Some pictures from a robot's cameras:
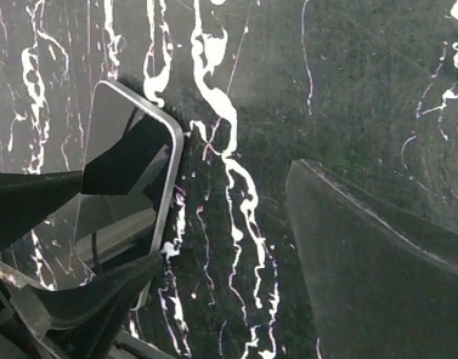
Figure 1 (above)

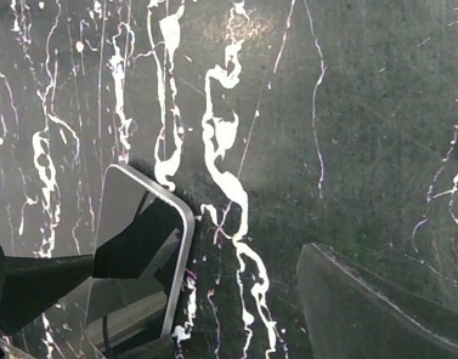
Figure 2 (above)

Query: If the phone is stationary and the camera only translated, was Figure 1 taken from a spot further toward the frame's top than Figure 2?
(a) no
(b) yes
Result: a
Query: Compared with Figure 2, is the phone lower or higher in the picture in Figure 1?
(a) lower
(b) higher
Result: b
